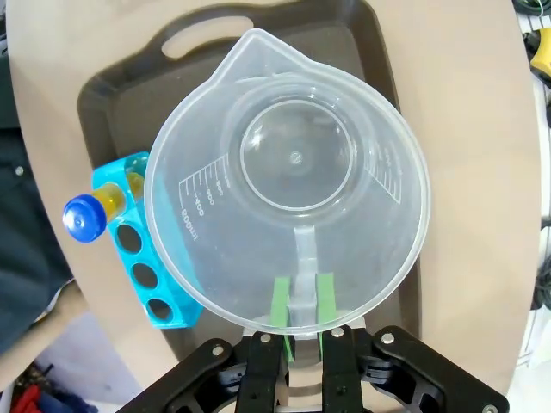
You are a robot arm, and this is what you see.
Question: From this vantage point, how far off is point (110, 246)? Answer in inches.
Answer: 13.1 in.

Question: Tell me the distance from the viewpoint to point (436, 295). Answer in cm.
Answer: 32.1 cm.

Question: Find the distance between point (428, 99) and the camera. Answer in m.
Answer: 0.257 m.

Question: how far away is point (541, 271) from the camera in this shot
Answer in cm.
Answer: 43.2 cm.

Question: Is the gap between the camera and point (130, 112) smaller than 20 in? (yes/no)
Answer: Yes.

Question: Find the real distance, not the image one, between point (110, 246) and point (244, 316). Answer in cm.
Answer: 28.7 cm.

